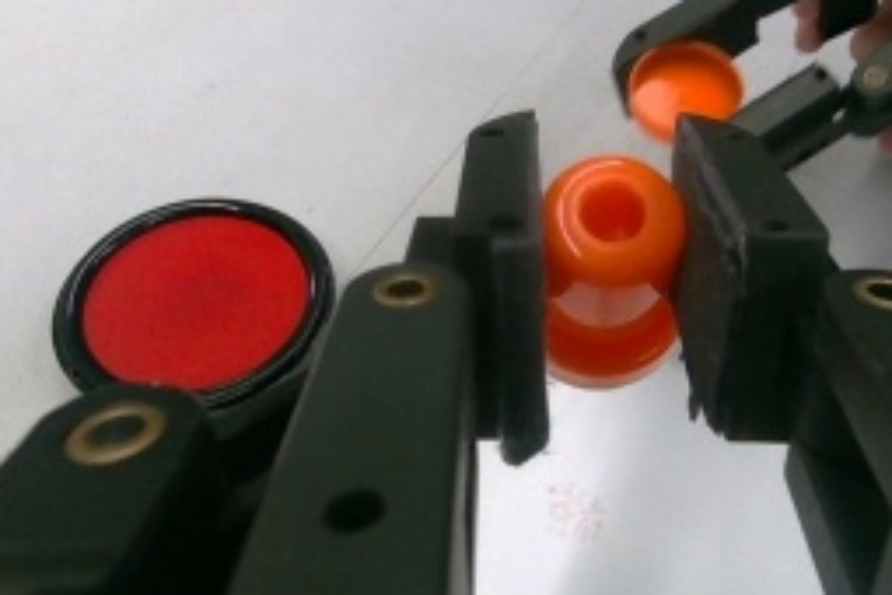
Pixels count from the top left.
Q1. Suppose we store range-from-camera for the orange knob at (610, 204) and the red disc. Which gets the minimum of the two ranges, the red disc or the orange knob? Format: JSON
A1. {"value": "the orange knob"}

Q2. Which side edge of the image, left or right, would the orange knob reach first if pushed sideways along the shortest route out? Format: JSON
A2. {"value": "right"}

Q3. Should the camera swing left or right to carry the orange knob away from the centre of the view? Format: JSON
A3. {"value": "left"}

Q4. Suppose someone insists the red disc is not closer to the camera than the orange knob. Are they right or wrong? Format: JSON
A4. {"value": "right"}

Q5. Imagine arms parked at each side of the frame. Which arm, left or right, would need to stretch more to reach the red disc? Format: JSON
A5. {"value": "right"}

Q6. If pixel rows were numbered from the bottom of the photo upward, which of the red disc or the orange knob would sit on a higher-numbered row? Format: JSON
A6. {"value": "the orange knob"}

